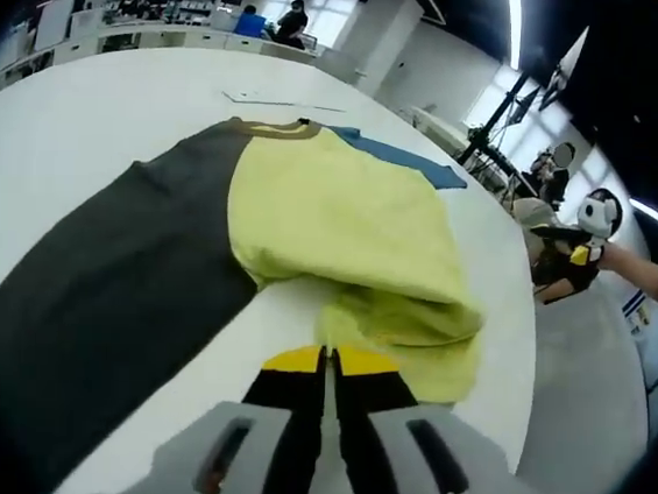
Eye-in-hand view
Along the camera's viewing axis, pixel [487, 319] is 0.224 metres out.
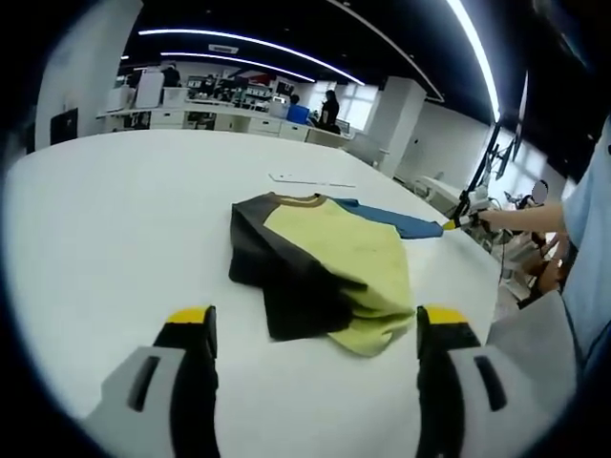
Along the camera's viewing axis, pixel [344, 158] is 1.021 metres out.
